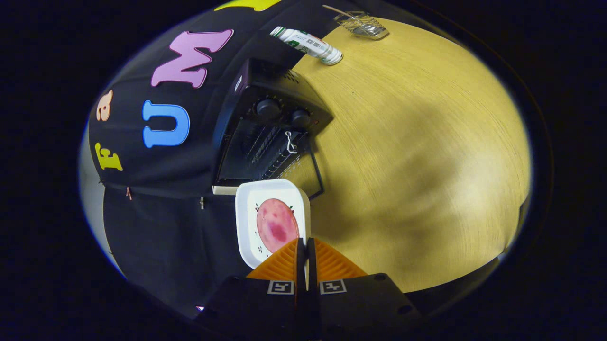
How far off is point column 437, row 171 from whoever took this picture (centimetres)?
15.4cm
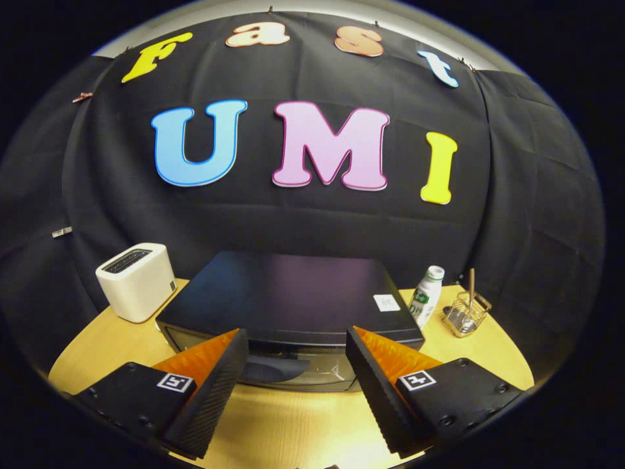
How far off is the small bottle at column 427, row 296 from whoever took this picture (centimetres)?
37.7cm
